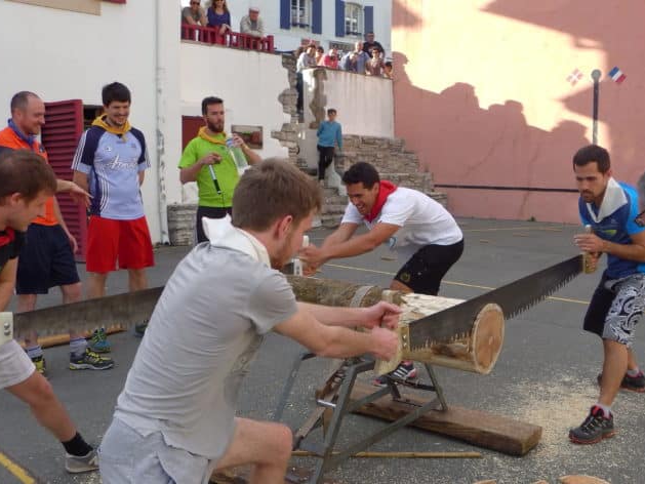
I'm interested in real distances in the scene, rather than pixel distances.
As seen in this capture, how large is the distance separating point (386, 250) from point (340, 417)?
825 centimetres

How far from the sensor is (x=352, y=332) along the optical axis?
7.88 ft

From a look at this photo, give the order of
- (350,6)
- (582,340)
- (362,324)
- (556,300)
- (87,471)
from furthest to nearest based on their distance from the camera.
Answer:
(350,6), (556,300), (582,340), (87,471), (362,324)

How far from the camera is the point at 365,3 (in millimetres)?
33322

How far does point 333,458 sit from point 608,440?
1733 millimetres

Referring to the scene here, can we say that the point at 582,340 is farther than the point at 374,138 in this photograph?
No

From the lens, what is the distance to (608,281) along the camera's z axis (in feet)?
14.5

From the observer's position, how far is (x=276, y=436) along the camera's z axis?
255 cm

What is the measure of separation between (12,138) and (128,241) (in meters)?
1.22

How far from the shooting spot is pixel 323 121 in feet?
53.7

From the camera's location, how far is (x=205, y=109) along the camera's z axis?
628cm

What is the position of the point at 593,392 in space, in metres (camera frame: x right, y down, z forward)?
(1.88, 1.04, 4.84)

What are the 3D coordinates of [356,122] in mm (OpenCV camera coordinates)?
(887, -3121, 18433)

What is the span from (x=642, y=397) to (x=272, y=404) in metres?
2.51

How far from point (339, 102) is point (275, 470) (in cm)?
1579

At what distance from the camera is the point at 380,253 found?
11.3 m

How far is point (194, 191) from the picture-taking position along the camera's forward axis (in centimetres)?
1234

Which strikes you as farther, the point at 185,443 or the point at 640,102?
the point at 640,102

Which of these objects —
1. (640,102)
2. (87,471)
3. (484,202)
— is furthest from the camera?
(484,202)

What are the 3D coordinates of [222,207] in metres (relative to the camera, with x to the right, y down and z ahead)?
(-0.88, -0.30, 6.21)

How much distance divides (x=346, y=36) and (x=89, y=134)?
93.8 feet

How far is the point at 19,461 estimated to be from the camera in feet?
12.5

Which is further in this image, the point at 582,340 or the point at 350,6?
the point at 350,6
